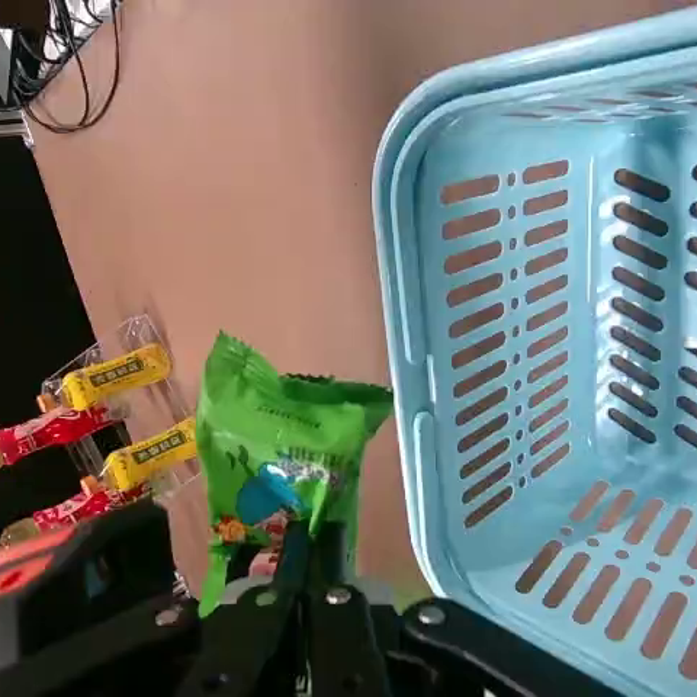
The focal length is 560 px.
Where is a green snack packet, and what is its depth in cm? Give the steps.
Pixel: (280, 439)
Edge pixels: (204, 471), (356, 512)
Apparent size = √((356 − 204)² + (512 − 471)²) = 157 px
True size ≈ 4.4 cm
Depth = focal length × true size / apparent size = 560 × 4.4 / 157 = 15.7 cm
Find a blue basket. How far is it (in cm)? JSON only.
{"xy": [594, 209], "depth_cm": 38.1}
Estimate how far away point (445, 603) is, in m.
0.103
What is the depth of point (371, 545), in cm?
72.9
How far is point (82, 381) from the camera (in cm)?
91.7
